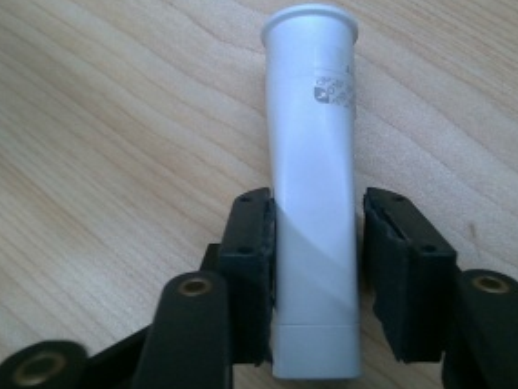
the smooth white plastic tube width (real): 18 mm
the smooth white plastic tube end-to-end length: 85 mm
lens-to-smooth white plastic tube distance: 98 mm
